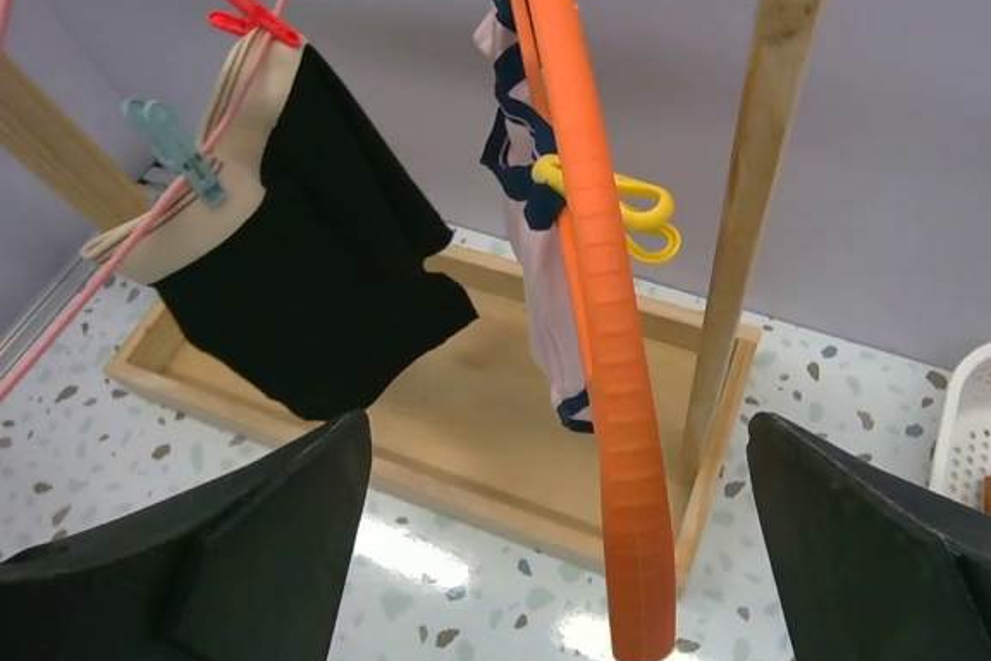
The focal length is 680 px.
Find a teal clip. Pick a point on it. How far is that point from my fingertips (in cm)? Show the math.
Where the fingertips would meet: pixel (557, 429), depth ≈ 14.9 cm
Teal clip: pixel (155, 117), depth ≈ 31.2 cm
Ahead = object depth − fingertip depth = 31.2 − 14.9 = 16.3 cm
Right of the fingertips ≈ -18.9 cm
Down from the fingertips ≈ -12.5 cm
Straight-line distance = √(ahead² + right² + down²) = √(16.3² + (-18.9)² + (-12.5)²) = 27.9 cm
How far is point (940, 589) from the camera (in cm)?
7.3
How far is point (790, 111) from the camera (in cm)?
21.4
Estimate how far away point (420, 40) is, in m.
0.53
